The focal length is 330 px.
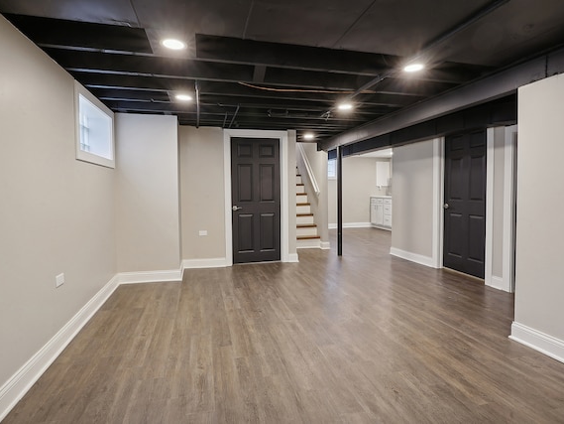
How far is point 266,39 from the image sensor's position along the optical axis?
2334mm

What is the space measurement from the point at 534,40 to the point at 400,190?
393 centimetres

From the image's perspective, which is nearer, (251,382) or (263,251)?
(251,382)

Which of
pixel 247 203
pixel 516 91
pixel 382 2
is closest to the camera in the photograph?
pixel 382 2

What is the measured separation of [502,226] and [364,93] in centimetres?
240

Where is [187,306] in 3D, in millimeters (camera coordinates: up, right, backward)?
(-1044, -1044, -3706)

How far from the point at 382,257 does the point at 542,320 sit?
11.9 ft

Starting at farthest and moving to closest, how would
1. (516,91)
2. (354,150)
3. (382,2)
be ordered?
1. (354,150)
2. (516,91)
3. (382,2)

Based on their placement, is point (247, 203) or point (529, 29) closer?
point (529, 29)

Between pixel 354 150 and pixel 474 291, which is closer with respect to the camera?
pixel 474 291

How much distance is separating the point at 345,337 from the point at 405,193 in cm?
385

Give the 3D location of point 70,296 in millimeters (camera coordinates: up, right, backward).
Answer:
(-751, -1881, -2974)

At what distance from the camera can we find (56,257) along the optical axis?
269cm

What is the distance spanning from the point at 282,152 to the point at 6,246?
4389 millimetres

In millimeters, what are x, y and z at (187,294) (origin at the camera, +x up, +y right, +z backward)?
(-1020, -1167, -4143)

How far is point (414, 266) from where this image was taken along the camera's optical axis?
548 centimetres

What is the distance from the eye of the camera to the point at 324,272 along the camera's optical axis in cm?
517

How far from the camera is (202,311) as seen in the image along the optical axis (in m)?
3.55

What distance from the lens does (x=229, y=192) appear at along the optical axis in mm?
5641

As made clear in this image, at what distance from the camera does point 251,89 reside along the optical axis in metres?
3.59

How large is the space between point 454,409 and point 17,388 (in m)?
2.62

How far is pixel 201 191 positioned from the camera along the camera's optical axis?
5545mm

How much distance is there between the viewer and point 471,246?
475 cm
